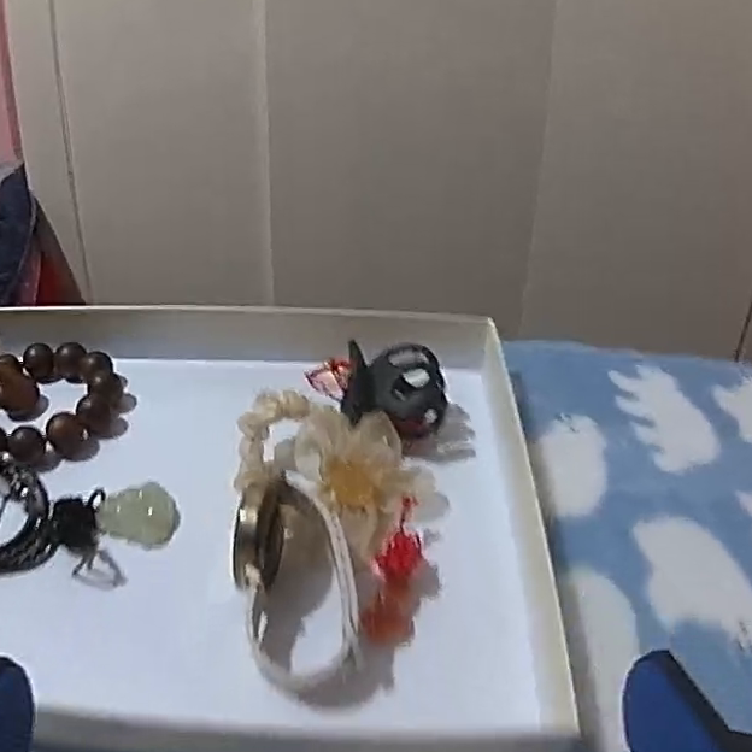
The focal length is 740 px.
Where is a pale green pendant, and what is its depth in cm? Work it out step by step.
Position in the image: (144, 513)
Edge pixels: (102, 500), (178, 523)
Size in pixels = √((178 − 102)² + (523 − 500)²) = 79 px
Physical size ≈ 3.5 cm
Distance from the camera = focal length × physical size ÷ size in pixels = 740 × 3.5 ÷ 79 = 32.8 cm
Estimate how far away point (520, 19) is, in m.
0.878
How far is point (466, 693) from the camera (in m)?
0.255
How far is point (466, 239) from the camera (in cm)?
109.8
